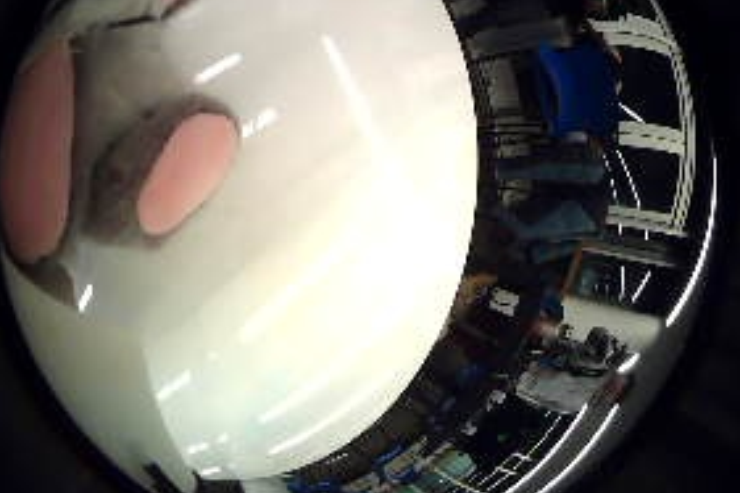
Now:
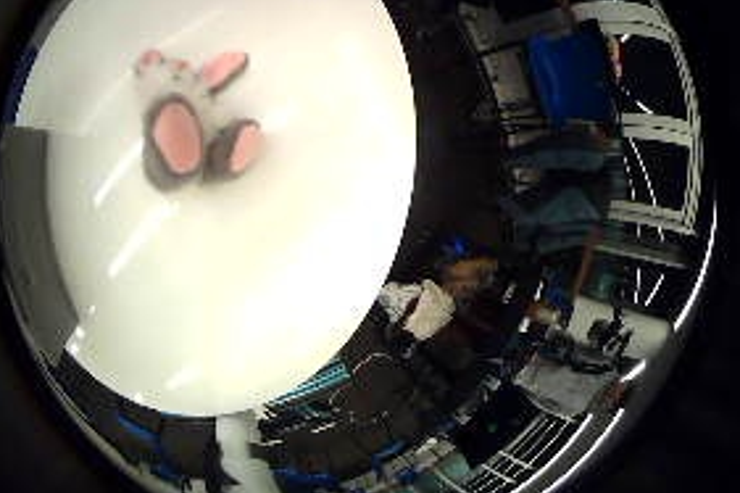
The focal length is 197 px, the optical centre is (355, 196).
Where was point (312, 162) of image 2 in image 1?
[361, 256]
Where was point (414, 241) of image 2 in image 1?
hidden
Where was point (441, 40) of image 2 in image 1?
hidden
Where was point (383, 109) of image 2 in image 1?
[453, 151]
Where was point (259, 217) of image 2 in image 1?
[279, 353]
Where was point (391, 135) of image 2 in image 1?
[459, 190]
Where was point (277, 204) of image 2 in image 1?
[308, 331]
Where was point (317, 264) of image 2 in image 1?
[361, 375]
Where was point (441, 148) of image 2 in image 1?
hidden
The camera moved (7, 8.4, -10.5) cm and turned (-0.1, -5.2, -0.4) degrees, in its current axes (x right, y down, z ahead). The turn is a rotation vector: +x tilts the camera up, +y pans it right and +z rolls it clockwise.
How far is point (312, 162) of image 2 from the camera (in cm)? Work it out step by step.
Match in image 1: (361, 256)
Lens distortion: small
Without the rotation = (361, 256) rotated by (0.1, 5.2, 0.4) degrees = (379, 256)
Shift in y = 256 - 162 = 94 px
Pixels from centre = 256 - 196 = 60 px
Depth = (focal length * move down - pixels from centre * move ahead) / shift = (197 * 8.4 - 60 * (-10.5)) / 94 = (1654.8 - (-630)) / 94 = 2284.8 / 94 = 24.3 cm
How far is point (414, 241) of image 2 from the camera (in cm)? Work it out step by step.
Match in image 1: hidden, so can't triangulate
Estimated depth: about 132.7 cm
